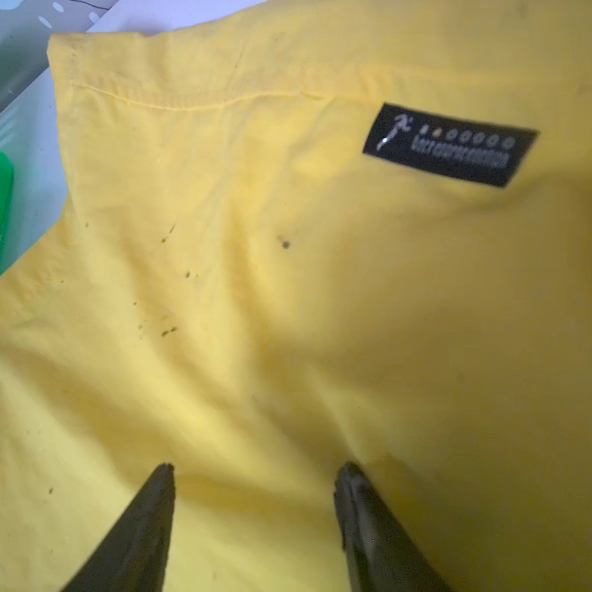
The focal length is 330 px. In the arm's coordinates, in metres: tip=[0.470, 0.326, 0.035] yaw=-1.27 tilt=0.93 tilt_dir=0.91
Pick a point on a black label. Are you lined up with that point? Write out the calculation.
Black label: pixel (449, 143)
Spot straight below the gripper: (286, 468)
Gap right in the picture ≈ 0.058 m
Gap up in the picture ≈ 0.085 m
Picture right, in the arm's axes = (cos(yaw), sin(yaw)) = (cos(-1.27), sin(-1.27)) = (0.296, -0.955)
Picture up, in the arm's axes = (-sin(yaw), cos(yaw)) = (0.955, 0.296)
Move = gap right × picture right + gap up × picture up = 0.058 × (0.296, -0.955) + 0.085 × (0.955, 0.296) = (0.098, -0.030) m
Target = tip + move = (0.470, 0.326) + (0.098, -0.030) = (0.568, 0.296) m
Distance to move = √(0.098² + (-0.030)²) = 0.102 m
Lined up (within 0.02 m)? 0.102 ≥ 0.02, so no
